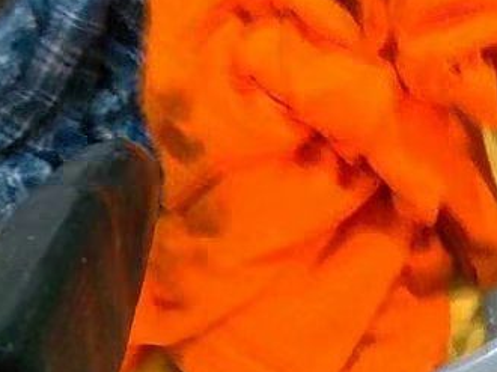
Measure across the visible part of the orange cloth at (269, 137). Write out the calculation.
True size ≈ 12.9 cm
Edge pixels: (150, 126), (486, 157)
Size in pixels = √((486 - 150)² + (157 - 126)²) = 337 px
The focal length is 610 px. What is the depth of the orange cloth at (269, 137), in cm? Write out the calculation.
Depth = focal length × true size / size in pixels = 610 × 12.9 / 337 = 23.4 cm
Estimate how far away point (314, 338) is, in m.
0.20
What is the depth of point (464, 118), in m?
0.23
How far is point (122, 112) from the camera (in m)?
0.28
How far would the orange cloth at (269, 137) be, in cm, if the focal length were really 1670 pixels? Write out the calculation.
Depth = focal length × true size / size in pixels = 1670 × 12.9 / 337 = 63.9 cm
